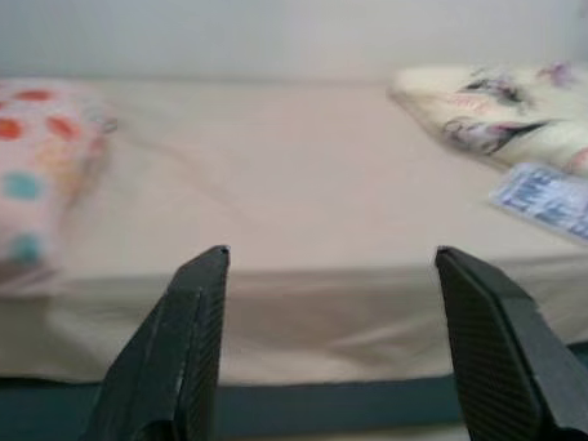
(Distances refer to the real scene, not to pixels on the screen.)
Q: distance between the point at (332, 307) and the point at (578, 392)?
Best guess: 80.9 centimetres.

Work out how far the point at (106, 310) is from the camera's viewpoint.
82.1 centimetres or so.

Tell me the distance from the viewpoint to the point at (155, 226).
Depth: 89.7 centimetres.

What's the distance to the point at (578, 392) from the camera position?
Roughly 7.1 centimetres from the viewpoint.

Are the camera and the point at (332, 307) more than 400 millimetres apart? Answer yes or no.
Yes.

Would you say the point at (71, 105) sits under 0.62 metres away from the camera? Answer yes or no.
No.

